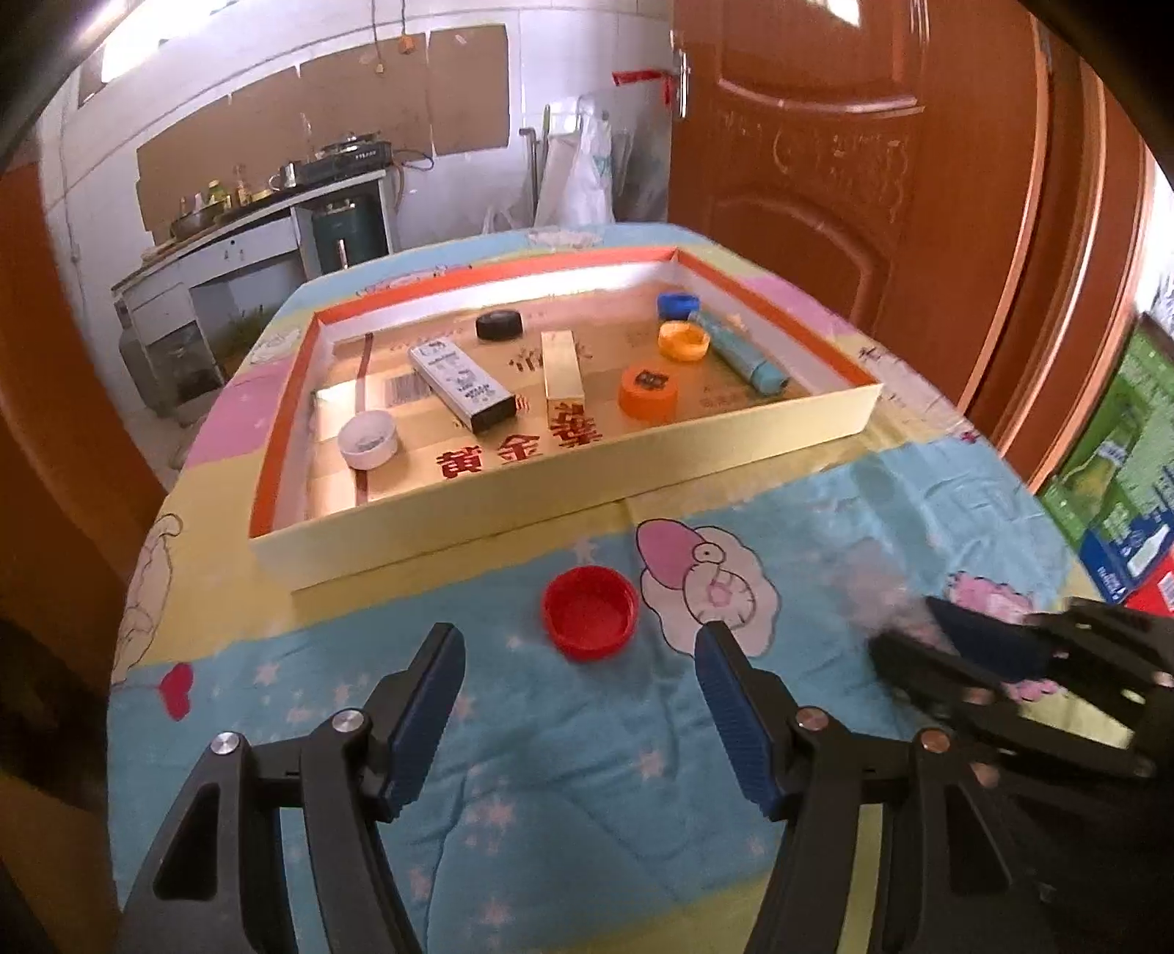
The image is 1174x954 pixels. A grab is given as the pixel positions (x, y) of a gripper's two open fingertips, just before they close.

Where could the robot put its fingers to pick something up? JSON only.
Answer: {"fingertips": [[324, 468], [418, 425]]}

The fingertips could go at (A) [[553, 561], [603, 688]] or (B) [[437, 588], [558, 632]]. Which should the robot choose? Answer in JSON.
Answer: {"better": "A", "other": "finger_hits_object"}

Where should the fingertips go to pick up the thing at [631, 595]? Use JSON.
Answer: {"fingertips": [[508, 615], [668, 618]]}

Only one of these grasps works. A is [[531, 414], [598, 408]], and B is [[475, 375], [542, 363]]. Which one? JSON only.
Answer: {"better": "A", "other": "finger_hits_object"}

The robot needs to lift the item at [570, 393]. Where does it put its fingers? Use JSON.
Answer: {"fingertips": [[523, 387], [599, 382]]}

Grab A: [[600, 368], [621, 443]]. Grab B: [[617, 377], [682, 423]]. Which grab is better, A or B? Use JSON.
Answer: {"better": "B", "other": "slips"}

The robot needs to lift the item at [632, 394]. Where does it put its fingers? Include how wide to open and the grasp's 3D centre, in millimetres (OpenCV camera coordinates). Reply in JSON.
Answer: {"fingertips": [[598, 393], [697, 406]], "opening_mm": 51, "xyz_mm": [33, -57, 221]}

